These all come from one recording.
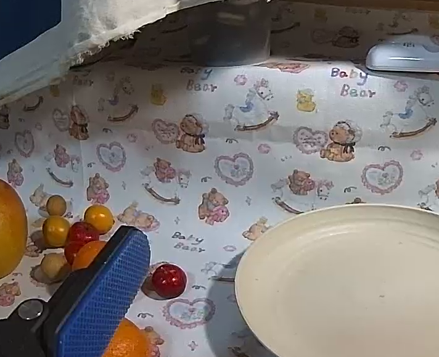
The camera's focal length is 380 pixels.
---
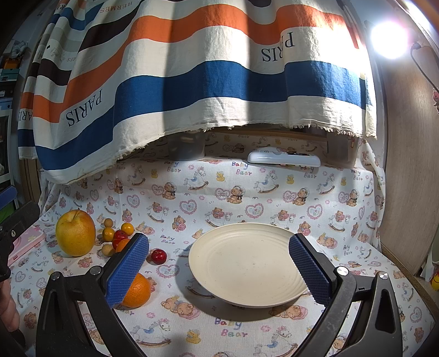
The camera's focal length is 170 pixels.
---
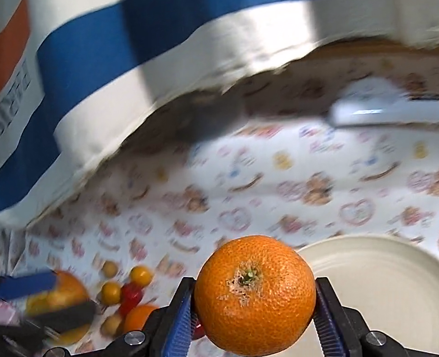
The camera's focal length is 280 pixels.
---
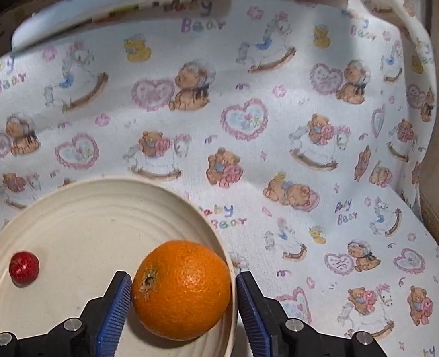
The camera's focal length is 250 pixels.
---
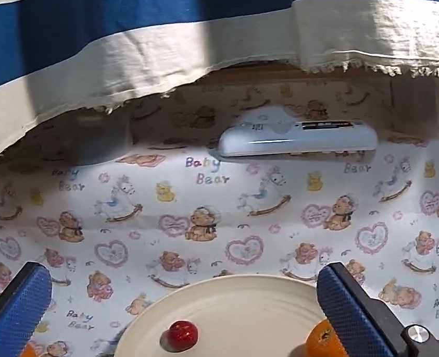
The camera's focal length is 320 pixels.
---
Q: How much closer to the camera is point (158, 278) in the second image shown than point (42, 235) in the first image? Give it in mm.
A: 149 mm.
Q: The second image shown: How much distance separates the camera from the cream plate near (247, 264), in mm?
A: Roughly 237 mm.
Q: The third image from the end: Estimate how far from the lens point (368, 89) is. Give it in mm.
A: Roughly 289 mm.
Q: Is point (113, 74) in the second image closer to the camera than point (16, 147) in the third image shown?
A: Yes.
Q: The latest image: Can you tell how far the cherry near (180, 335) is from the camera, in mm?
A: Roughly 239 mm.
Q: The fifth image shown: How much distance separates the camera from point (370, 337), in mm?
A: Roughly 71 mm.
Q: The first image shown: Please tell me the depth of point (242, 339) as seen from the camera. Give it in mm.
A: Roughly 230 mm.
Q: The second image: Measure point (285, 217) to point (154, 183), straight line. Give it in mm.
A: Roughly 278 mm.
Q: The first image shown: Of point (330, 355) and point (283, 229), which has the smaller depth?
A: Point (330, 355).
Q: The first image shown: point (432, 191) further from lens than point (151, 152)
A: No.
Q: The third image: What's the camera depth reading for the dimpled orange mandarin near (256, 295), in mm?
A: Roughly 91 mm.
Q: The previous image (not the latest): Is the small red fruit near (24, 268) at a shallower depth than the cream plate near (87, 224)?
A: Yes.
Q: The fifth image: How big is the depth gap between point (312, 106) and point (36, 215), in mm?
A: Roughly 81 mm.
